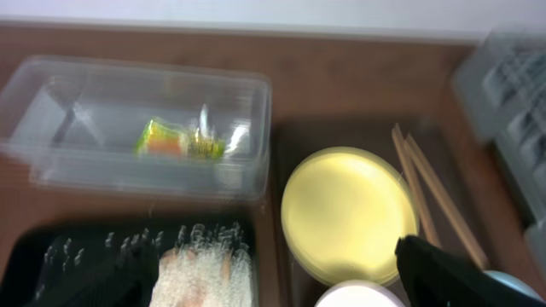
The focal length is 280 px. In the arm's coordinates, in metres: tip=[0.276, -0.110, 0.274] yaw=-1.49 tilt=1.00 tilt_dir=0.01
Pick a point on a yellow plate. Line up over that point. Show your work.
Yellow plate: pixel (347, 211)
Spot straight below the gripper: (247, 298)
Gap right in the picture ≈ 0.135 m
Gap up in the picture ≈ 0.111 m
Picture right, in the arm's axes = (cos(yaw), sin(yaw)) = (cos(-1.49), sin(-1.49)) = (0.081, -0.997)
Picture up, in the arm's axes = (-sin(yaw), cos(yaw)) = (0.997, 0.081)
Move = gap right * picture right + gap up * picture up = 0.135 * (0.081, -0.997) + 0.111 * (0.997, 0.081) = (0.122, -0.126) m
New position = tip + move = (0.276, -0.110) + (0.122, -0.126) = (0.398, -0.236) m
Distance to move = sqrt(0.122^2 + (-0.126)^2) = 0.175 m
Already lined up (within 0.02 m)? 0.175 >= 0.02, so no
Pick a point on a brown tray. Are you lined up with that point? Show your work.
Brown tray: pixel (304, 136)
Spot straight below the gripper: (247, 298)
Gap right in the picture ≈ 0.077 m
Gap up in the picture ≈ 0.235 m
Picture right, in the arm's axes = (cos(yaw), sin(yaw)) = (cos(-1.49), sin(-1.49)) = (0.081, -0.997)
Picture up, in the arm's axes = (-sin(yaw), cos(yaw)) = (0.997, 0.081)
Move = gap right * picture right + gap up * picture up = 0.077 * (0.081, -0.997) + 0.235 * (0.997, 0.081) = (0.241, -0.058) m
New position = tip + move = (0.276, -0.110) + (0.241, -0.058) = (0.517, -0.168) m
Distance to move = sqrt(0.241^2 + (-0.058)^2) = 0.248 m
Lined up (within 0.02 m)? 0.248 >= 0.02, so no
